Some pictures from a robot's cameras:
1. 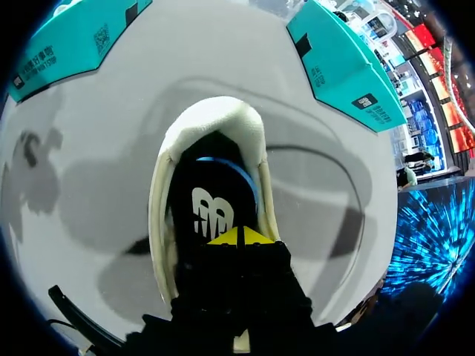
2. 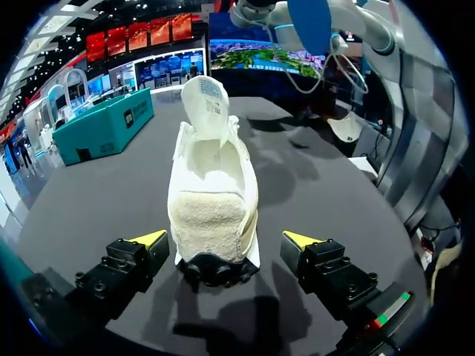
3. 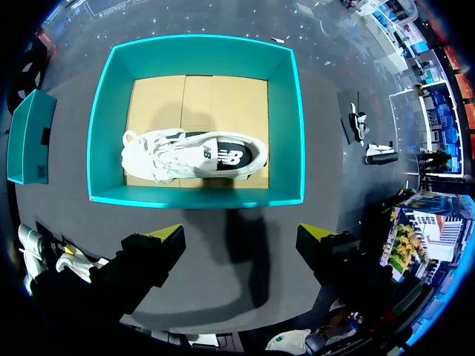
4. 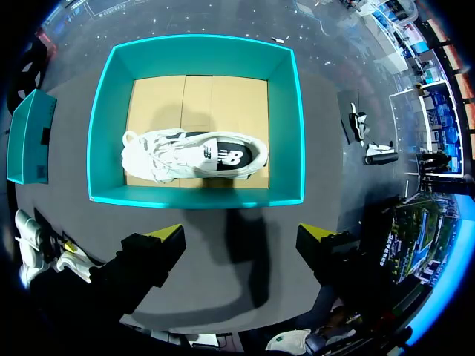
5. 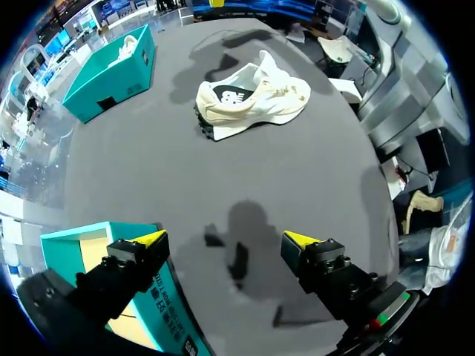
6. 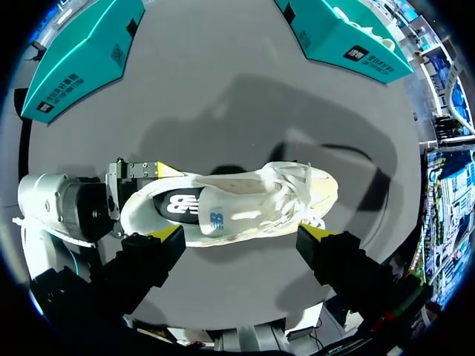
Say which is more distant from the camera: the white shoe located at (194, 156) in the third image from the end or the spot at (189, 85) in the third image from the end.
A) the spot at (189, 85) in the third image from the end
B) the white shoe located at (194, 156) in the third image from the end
A
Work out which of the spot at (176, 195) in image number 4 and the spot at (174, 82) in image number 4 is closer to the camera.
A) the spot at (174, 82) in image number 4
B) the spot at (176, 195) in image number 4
B
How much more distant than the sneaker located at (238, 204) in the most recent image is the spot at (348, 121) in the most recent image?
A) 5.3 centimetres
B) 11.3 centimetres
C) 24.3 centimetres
B
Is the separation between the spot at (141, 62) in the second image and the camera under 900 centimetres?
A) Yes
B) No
A
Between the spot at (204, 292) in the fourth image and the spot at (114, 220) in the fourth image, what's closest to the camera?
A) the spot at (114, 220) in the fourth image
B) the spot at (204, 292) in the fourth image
A
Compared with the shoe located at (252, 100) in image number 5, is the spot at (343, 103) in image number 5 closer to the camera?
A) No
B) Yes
A
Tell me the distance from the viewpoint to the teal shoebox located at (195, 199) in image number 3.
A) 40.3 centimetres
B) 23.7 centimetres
B
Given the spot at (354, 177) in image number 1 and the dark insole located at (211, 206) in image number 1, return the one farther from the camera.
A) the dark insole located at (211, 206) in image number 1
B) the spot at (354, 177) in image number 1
B
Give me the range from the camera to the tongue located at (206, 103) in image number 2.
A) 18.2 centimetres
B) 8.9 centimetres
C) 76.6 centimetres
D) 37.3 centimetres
A
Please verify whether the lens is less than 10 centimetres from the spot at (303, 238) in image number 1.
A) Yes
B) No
B
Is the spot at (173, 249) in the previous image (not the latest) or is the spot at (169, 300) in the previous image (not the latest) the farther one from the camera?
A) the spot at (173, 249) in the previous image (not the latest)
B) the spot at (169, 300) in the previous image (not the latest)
A
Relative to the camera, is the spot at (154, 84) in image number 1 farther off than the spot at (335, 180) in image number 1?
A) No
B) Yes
A
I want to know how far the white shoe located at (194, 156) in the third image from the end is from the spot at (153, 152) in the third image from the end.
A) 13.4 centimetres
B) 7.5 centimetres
B
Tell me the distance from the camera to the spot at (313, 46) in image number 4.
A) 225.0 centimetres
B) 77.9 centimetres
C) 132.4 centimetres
C
